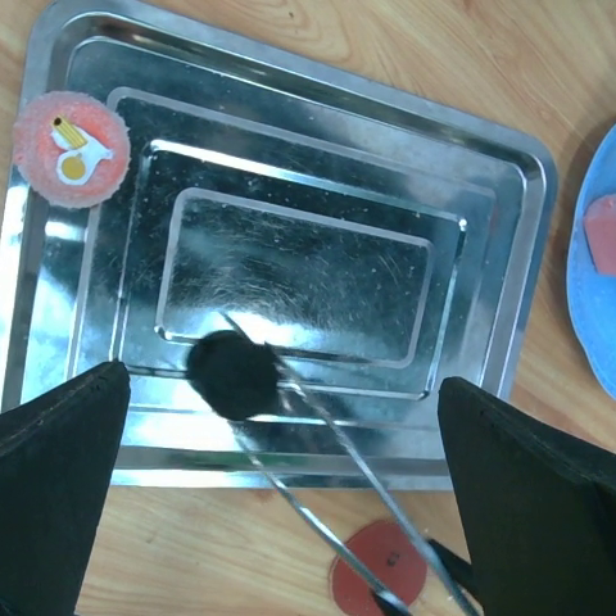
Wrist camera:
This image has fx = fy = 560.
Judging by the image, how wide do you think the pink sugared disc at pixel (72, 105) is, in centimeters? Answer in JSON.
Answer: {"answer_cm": 5.1}
